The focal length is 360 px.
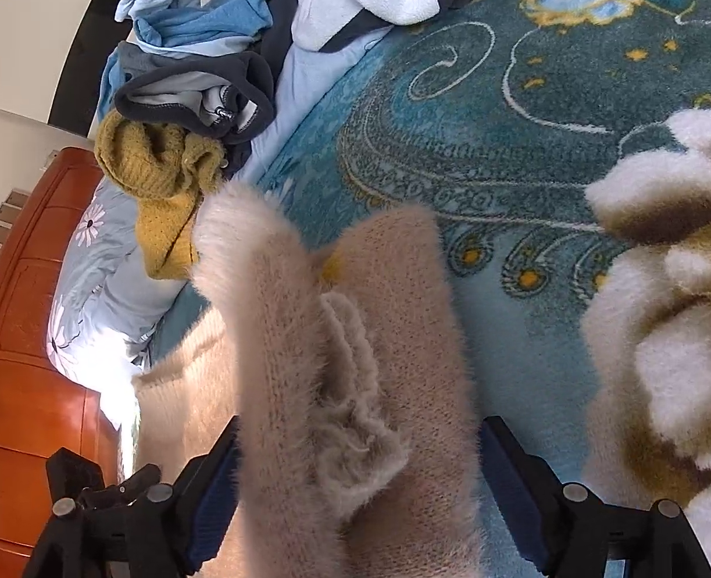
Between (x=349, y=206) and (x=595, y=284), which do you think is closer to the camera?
(x=595, y=284)

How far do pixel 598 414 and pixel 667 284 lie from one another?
4.5 centimetres

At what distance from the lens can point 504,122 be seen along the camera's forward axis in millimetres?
146

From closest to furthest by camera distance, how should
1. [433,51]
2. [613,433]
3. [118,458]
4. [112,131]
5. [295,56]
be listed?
[613,433] < [433,51] < [112,131] < [295,56] < [118,458]

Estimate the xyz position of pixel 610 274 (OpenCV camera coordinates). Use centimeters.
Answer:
(8.1, -0.7, 9.3)

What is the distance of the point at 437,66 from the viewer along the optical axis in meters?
0.202

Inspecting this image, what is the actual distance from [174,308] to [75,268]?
50.1cm

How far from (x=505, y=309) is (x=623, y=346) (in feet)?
0.151

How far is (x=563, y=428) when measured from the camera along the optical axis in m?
0.089

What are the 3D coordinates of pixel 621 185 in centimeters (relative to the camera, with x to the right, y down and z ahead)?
(9.2, -3.9, 9.6)

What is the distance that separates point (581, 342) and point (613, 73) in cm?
12.1

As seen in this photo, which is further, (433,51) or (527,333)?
(433,51)

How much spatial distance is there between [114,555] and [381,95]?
0.291 m

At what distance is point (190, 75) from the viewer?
25.6 cm

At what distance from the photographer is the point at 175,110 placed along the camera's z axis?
0.272m

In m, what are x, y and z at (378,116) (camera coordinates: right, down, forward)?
(0.016, -0.124, 0.233)

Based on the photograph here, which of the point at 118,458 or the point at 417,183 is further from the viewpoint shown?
the point at 118,458

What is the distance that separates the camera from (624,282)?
0.290 feet

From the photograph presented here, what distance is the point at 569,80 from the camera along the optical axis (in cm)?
12.2

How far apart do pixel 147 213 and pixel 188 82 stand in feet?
0.615

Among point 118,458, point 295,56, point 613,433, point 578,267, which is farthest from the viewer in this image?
point 118,458

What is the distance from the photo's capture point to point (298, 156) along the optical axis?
31.7 cm

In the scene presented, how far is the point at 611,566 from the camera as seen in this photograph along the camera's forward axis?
2.29 inches
